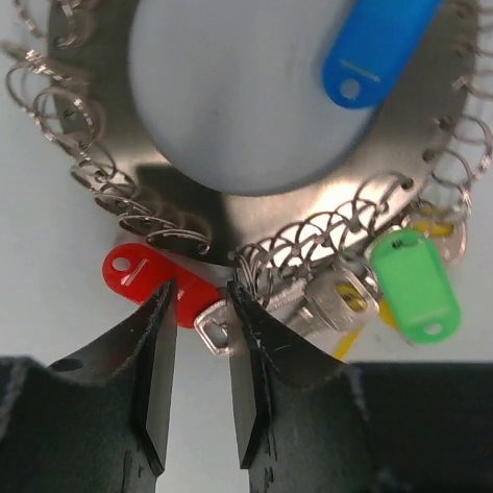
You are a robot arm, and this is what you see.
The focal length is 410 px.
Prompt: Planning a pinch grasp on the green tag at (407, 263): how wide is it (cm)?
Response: 2.4

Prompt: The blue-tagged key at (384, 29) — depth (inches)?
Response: 5.0

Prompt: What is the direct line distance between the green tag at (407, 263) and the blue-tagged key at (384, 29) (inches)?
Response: 3.1

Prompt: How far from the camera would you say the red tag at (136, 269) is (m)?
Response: 0.150

